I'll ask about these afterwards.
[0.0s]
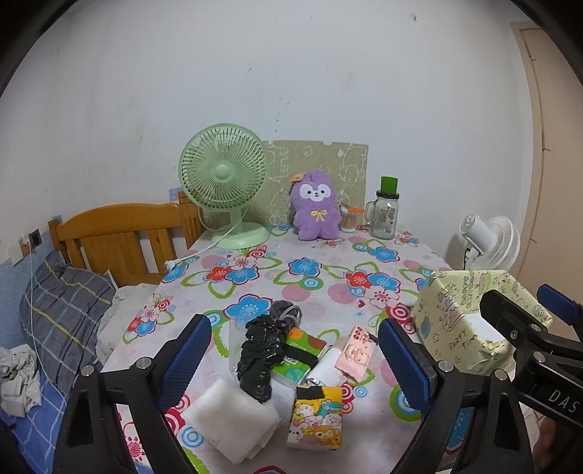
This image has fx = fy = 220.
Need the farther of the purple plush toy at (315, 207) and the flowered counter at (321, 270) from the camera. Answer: The purple plush toy
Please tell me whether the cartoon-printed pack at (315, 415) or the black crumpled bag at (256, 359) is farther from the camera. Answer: The black crumpled bag
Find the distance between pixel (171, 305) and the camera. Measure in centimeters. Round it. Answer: 37 cm
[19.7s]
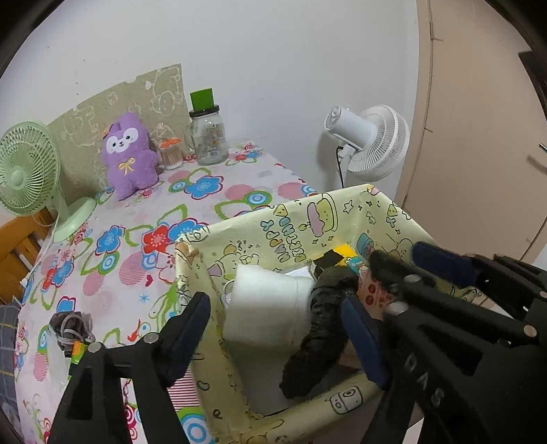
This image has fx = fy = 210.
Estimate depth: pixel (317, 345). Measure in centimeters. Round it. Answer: 13 cm
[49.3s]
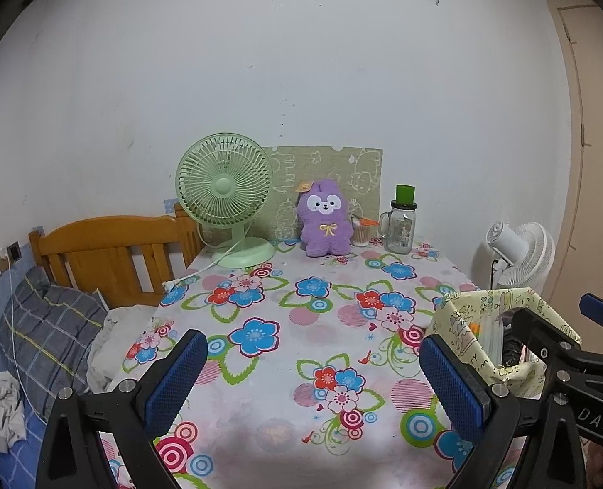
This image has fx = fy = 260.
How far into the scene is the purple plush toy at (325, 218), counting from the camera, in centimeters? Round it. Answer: 66 cm
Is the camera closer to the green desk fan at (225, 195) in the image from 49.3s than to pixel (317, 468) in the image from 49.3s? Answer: No
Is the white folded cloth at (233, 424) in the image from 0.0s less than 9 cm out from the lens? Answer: No
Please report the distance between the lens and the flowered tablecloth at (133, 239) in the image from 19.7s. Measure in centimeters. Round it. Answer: 31 cm
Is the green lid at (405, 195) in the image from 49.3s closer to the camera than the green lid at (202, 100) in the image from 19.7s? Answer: No
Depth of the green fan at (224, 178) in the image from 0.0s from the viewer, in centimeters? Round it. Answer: 47 cm
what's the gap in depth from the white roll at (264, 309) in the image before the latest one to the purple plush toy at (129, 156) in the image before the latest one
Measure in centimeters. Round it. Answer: 24 cm
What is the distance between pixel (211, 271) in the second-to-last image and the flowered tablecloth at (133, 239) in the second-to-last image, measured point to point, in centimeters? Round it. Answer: 22 cm
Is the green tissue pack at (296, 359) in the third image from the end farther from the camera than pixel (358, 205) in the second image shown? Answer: Yes
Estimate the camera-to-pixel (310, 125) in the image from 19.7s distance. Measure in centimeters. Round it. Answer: 72 cm
